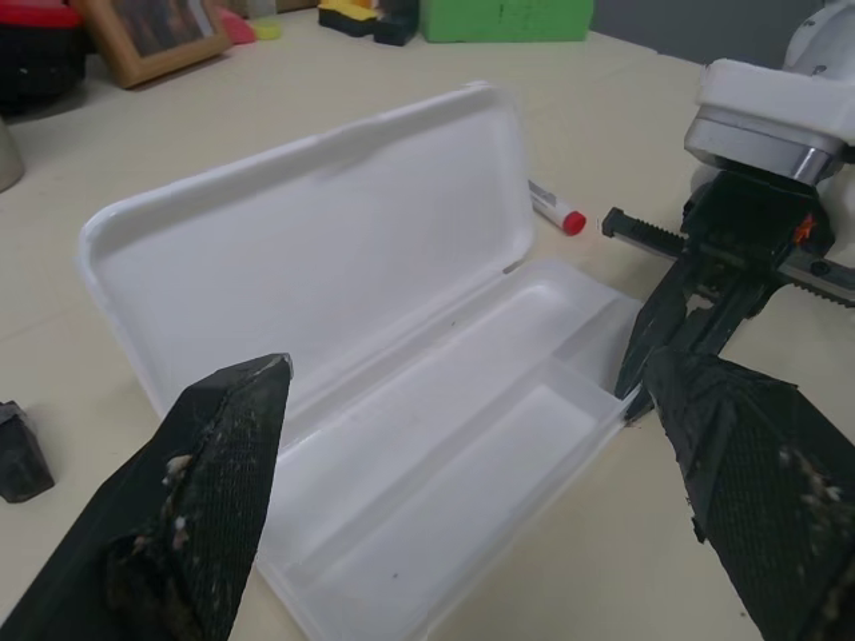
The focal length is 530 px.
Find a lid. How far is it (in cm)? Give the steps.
Position in the image: (298, 212)
Opposite edges: (283, 147), (358, 366)
Size in the image = √((358 − 283)² + (366 − 147)²) = 231 px
Real size ≈ 10.0 cm
Depth = focal length × real size / size in the image = 530 × 10.0 / 231 = 22.9 cm
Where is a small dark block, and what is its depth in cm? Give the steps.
Position in the image: (24, 474)
Opposite edges: (27, 418), (27, 500)
Size in the image = 500 − 418 = 82 px
Real size ≈ 3.1 cm
Depth = focal length × real size / size in the image = 530 × 3.1 / 82 = 20.0 cm
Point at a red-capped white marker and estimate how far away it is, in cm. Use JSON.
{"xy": [568, 219], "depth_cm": 32.3}
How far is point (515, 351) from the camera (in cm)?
25.7
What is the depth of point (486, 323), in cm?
27.2
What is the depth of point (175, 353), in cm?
19.4
